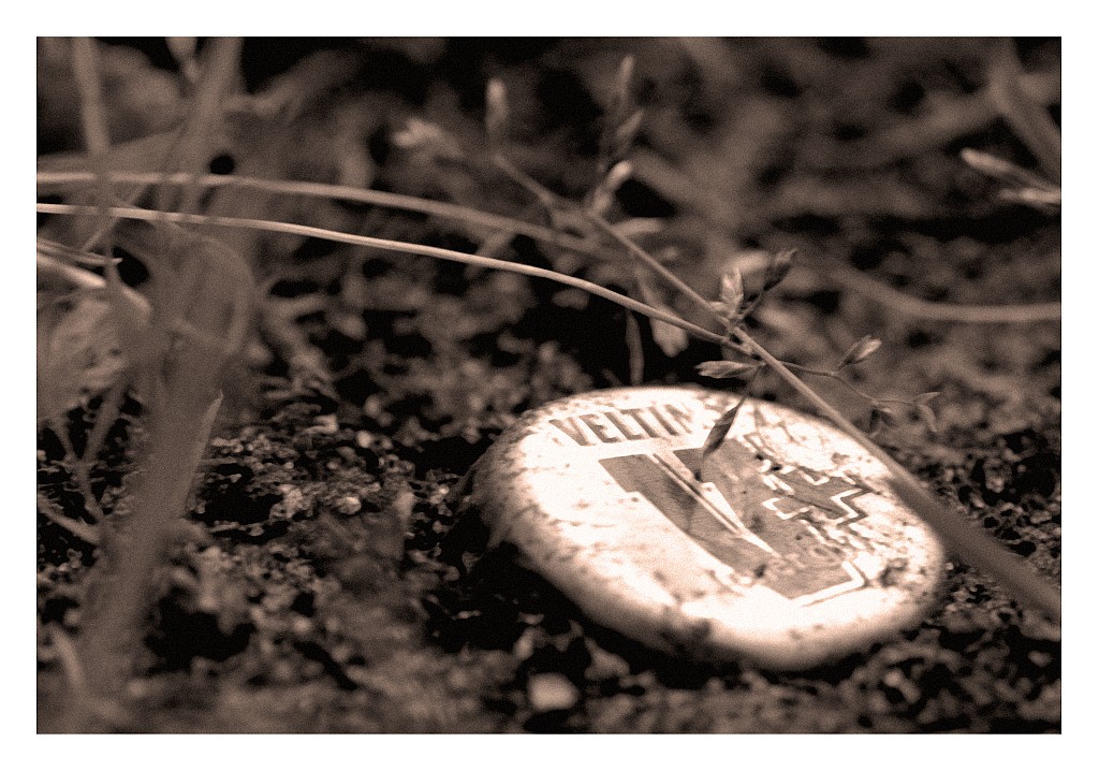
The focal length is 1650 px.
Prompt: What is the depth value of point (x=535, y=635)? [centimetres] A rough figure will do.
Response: Its depth is about 10 centimetres.

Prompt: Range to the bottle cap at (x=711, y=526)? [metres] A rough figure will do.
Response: The camera is 0.11 metres from the bottle cap at (x=711, y=526).

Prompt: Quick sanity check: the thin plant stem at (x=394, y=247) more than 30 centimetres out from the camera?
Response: No.

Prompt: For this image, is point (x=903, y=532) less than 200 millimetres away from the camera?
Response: Yes.

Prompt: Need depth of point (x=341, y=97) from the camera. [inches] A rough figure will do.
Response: Depth: 6 inches.

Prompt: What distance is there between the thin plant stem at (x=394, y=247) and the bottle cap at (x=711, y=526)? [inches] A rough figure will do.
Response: About 1 inch apart.

